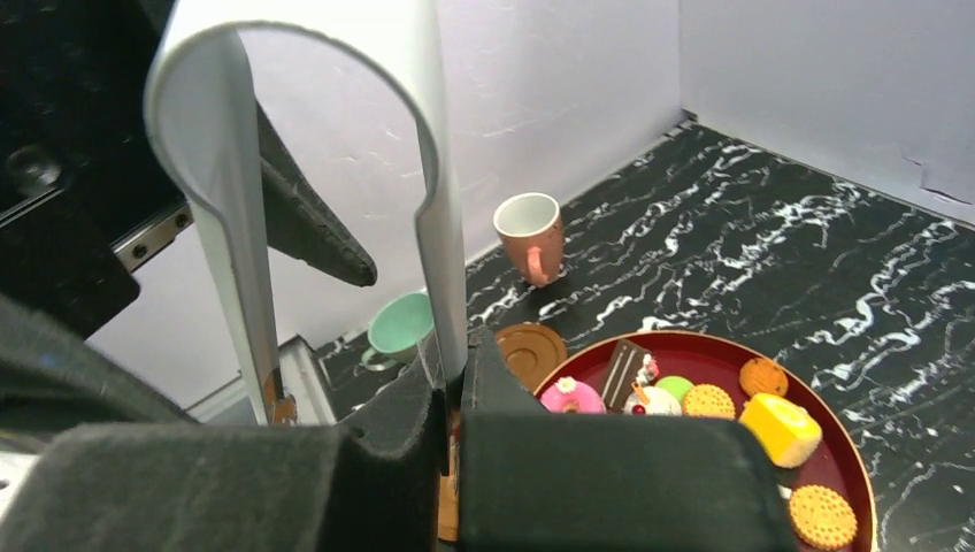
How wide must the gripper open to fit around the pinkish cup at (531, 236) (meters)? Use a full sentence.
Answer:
The pinkish cup at (531, 236) has a width of 0.076 m.
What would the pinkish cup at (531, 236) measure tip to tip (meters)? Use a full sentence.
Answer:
Lengthwise, the pinkish cup at (531, 236) comes in at around 0.120 m.
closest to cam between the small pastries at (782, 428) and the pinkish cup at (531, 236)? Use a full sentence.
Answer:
Depth-wise, of the small pastries at (782, 428) and the pinkish cup at (531, 236), the nearer is the small pastries.
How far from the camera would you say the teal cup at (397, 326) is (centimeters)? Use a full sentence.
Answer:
Relative to the camera, the teal cup at (397, 326) sits at a depth of 63.5 cm.
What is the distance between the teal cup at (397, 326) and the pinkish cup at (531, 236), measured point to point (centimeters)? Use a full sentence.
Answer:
The distance separating the teal cup at (397, 326) and the pinkish cup at (531, 236) is roughly 20.6 cm.
